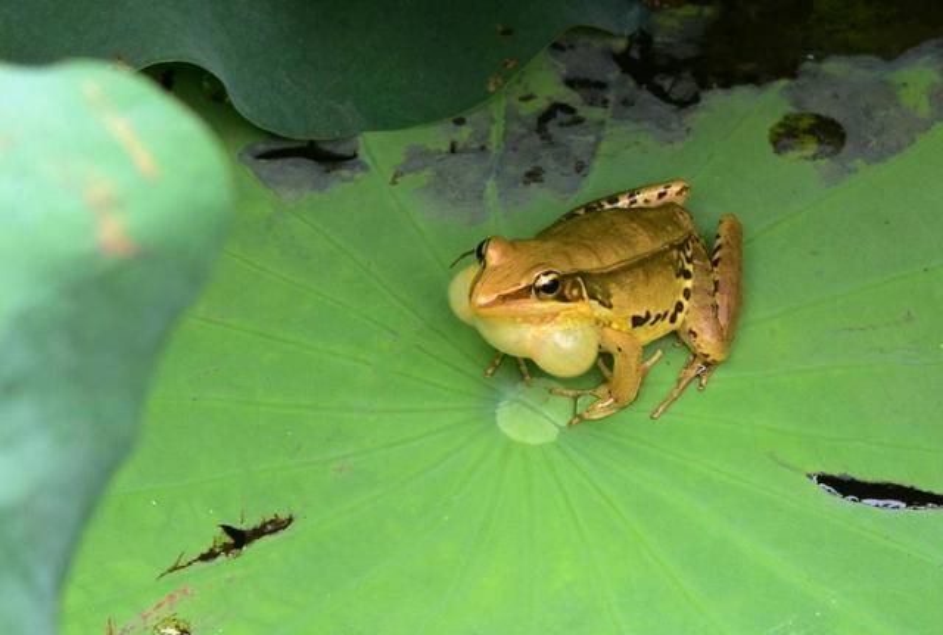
Question: Tell me the distance from the viewpoint to the frog. (Unit: millimetres) No need to be exact. Answer in a sentence.
Answer: It's 291 mm away.

